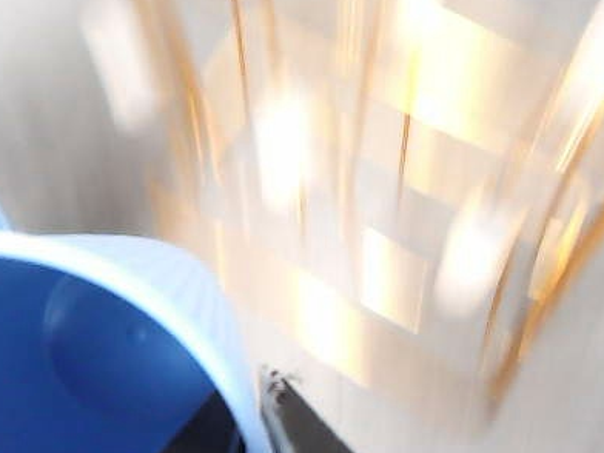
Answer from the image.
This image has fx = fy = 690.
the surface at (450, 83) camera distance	17 inches
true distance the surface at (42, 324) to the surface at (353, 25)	13 inches
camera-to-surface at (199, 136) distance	17 inches
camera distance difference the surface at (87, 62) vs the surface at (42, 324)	10 inches
